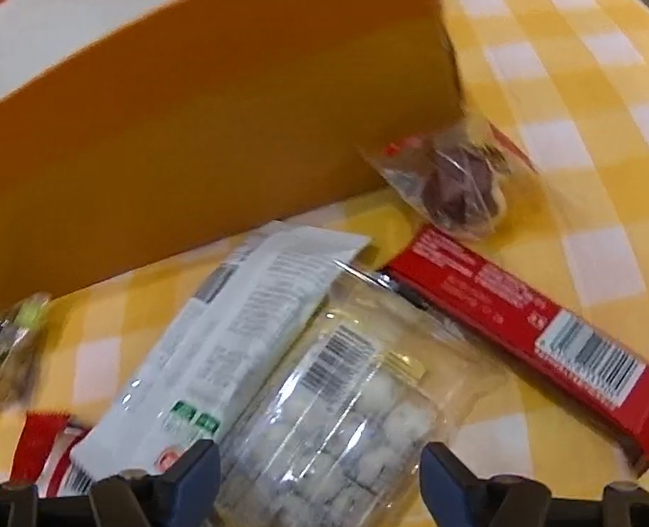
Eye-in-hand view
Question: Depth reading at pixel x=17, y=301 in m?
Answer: 0.270 m

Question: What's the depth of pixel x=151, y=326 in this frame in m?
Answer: 0.241 m

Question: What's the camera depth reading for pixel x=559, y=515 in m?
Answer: 0.080 m

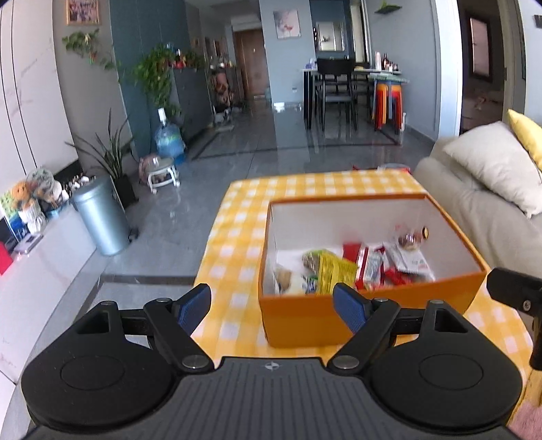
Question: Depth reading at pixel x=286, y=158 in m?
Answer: 2.180 m

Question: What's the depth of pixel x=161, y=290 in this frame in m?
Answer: 1.000 m

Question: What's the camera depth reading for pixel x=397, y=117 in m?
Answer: 2.491 m

